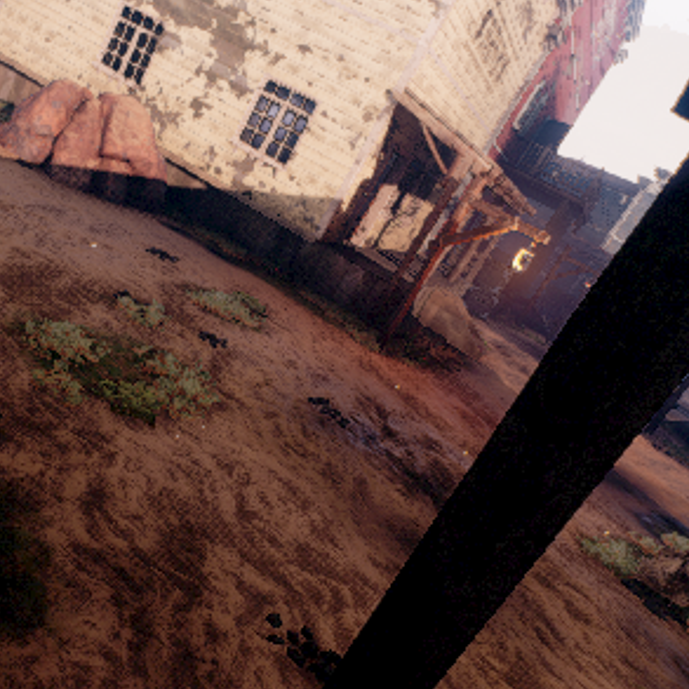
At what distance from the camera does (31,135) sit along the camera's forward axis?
13.3 m

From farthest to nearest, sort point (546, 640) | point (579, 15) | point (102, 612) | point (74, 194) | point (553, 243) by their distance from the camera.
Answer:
point (553, 243) > point (579, 15) > point (74, 194) > point (546, 640) > point (102, 612)

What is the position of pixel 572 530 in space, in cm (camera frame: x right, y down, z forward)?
(279, 242, 1043)

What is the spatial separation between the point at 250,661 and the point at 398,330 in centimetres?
1144

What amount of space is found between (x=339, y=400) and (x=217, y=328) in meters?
1.92

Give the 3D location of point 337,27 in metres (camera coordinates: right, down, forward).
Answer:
(-0.28, -6.13, 15.21)

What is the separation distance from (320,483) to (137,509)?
257 cm

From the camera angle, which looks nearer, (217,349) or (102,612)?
(102,612)

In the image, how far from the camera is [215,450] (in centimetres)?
675

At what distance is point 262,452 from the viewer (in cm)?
724

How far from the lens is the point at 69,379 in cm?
621

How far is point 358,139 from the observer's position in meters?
15.3

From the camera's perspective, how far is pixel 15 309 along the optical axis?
7077mm

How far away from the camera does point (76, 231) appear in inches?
424

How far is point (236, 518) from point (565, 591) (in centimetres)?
406

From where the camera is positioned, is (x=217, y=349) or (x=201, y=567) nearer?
(x=201, y=567)

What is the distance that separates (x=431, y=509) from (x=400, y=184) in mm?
12126

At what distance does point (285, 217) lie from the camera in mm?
15785

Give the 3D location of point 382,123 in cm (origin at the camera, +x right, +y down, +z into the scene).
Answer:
(56, -419, 1511)

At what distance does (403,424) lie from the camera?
1080 cm

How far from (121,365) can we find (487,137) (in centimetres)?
1915

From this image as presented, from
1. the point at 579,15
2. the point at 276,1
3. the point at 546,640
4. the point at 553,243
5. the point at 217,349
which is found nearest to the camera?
the point at 546,640

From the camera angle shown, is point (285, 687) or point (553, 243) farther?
point (553, 243)
